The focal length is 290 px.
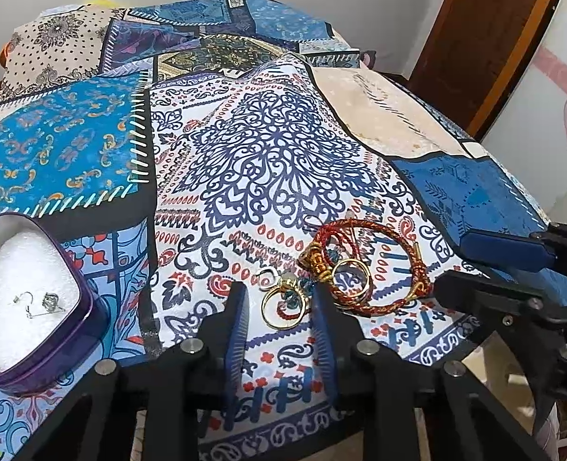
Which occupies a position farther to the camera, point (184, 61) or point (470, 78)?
point (470, 78)

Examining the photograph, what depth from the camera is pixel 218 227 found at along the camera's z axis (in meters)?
0.134

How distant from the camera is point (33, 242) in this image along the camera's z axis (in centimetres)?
12.0

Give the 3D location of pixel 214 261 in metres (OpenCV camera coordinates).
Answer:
(-0.031, 0.014, 0.126)

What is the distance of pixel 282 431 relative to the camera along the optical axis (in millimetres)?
83

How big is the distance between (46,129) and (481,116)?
1357mm

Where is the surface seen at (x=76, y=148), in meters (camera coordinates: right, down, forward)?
(-0.173, -0.066, 0.189)

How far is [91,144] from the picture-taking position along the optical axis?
0.193 m

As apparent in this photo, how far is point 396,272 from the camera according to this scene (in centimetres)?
14.1

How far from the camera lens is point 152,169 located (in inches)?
7.96

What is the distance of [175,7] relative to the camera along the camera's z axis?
0.553 metres

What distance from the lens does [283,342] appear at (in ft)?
0.364

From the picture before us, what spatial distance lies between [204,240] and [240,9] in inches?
28.61

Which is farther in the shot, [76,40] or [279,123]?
[76,40]

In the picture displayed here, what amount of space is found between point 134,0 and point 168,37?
0.861 m

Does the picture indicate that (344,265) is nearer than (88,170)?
Yes

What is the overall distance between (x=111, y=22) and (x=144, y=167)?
0.475m

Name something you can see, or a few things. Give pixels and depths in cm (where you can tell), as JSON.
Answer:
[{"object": "patterned bedspread", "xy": [281, 161], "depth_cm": 16.1}, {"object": "purple heart-shaped tin", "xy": [22, 293]}]
